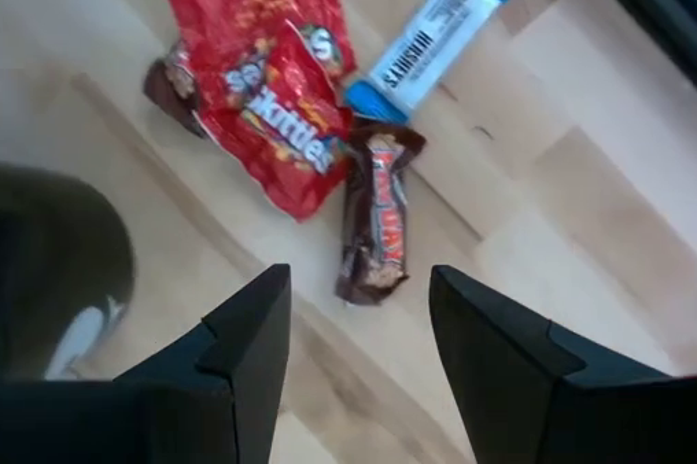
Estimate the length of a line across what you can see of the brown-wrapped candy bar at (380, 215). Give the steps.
True size ≈ 9.0 cm
Opposite edges: (372, 303), (389, 123)
Apparent size = √((389 − 372)² + (303 − 123)²) = 181 px
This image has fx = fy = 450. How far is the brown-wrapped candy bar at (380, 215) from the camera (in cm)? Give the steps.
Depth = focal length × true size ÷ apparent size = 450 × 9.0 ÷ 181 = 22.4 cm
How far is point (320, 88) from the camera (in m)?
0.225
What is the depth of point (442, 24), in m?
0.221
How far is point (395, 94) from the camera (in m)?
0.225
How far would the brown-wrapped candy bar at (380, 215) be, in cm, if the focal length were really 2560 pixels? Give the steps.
Depth = focal length × true size ÷ apparent size = 2560 × 9.0 ÷ 181 = 127.3 cm
